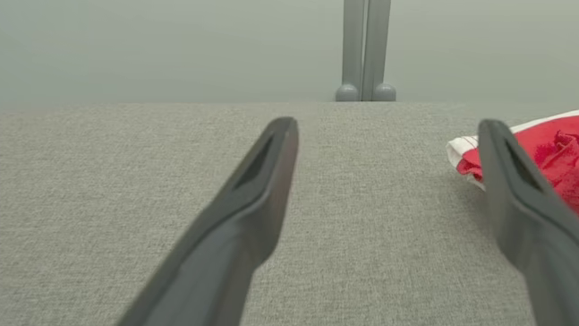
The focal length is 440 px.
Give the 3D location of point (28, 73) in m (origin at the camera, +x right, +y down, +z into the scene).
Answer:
(-0.408, -0.144, 0.755)

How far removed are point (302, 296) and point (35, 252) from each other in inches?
6.27

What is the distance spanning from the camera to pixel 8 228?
0.303m

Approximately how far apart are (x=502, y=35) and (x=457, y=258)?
0.579 m

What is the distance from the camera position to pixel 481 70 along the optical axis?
0.724m

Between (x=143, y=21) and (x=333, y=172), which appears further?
(x=143, y=21)

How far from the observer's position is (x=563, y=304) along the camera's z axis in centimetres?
6.5

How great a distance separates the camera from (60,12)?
0.694 m

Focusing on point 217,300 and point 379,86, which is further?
point 379,86

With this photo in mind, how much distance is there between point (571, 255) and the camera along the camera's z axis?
2.67 inches

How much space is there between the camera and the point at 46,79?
76.0cm

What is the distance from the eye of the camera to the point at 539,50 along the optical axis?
0.695 meters

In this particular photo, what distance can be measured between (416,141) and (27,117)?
34.6cm

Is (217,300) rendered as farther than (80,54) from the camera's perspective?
No

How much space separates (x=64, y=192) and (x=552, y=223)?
0.323 meters

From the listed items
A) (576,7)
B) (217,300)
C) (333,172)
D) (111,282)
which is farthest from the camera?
(576,7)

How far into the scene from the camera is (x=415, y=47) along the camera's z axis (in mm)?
704

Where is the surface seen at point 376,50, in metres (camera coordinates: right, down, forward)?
(0.146, -0.191, 0.712)

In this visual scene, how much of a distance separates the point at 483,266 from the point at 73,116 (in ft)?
1.206

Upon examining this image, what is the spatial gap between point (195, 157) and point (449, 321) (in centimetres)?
21.9

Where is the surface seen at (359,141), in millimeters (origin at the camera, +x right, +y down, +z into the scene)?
(59, -18, 362)

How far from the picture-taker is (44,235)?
0.968 ft

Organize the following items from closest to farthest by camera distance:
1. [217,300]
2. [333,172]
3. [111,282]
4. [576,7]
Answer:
1. [217,300]
2. [111,282]
3. [333,172]
4. [576,7]
